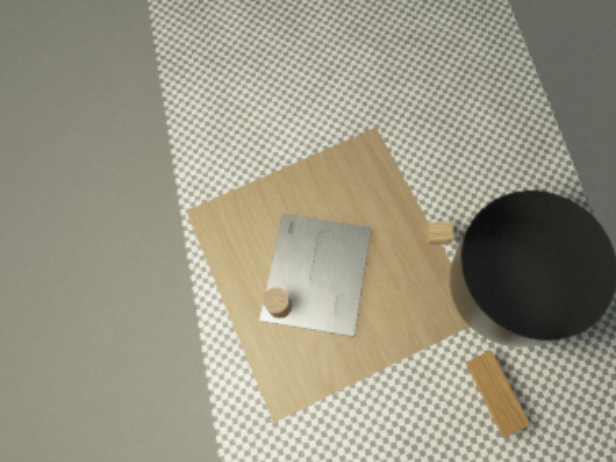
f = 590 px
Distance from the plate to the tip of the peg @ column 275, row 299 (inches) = 2.1 inches
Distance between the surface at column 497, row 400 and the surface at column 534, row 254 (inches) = 8.7 inches
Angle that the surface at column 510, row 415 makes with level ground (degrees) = 0°
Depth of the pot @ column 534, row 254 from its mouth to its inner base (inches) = 4.6 inches
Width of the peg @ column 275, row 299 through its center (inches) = 1.4 inches
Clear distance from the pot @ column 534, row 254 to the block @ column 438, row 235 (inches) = 0.4 inches
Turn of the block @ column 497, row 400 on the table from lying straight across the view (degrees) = 67°
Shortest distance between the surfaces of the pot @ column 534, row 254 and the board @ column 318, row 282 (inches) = 4.8 inches
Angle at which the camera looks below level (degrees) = 72°
